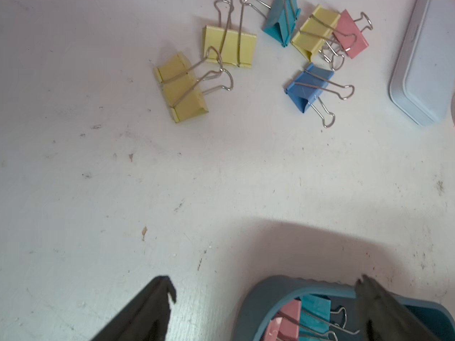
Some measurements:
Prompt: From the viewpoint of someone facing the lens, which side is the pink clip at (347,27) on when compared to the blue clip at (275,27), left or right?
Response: Left

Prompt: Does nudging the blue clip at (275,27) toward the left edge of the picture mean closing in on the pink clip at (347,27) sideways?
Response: No

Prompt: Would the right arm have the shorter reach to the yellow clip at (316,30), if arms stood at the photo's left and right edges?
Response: Yes

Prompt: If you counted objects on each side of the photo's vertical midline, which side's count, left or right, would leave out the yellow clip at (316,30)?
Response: Left

